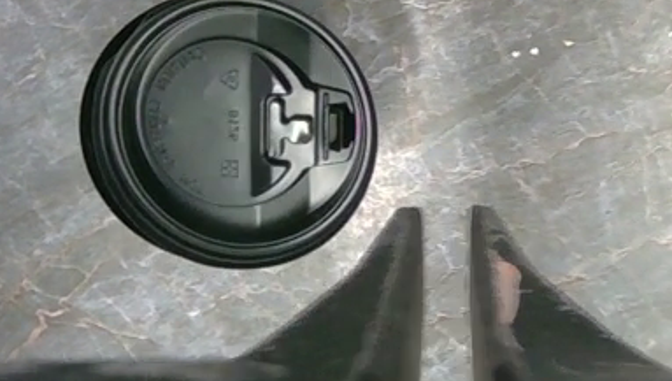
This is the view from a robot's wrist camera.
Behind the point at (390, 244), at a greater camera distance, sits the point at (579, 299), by twenty centimetres.
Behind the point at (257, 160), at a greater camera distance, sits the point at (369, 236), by six centimetres.
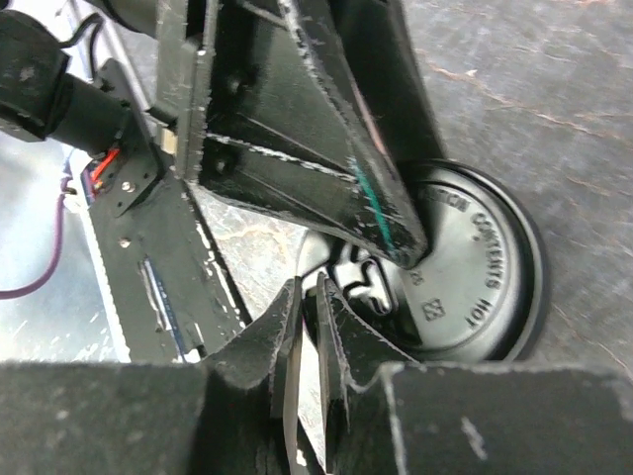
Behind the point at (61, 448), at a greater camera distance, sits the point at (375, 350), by five centimetres.
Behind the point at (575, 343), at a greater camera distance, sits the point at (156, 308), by fifteen centimetres.
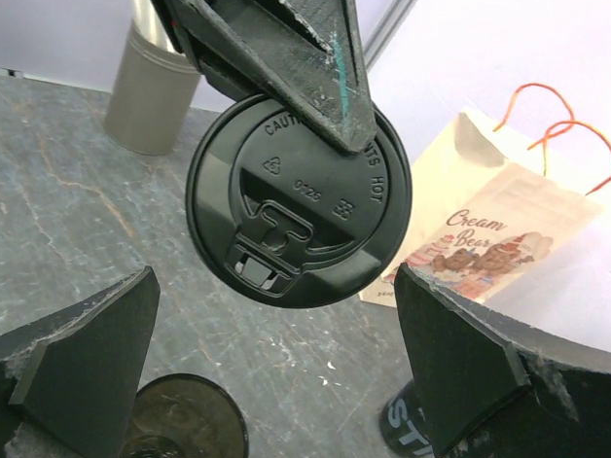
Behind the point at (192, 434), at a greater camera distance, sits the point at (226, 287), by seventeen centimetres.
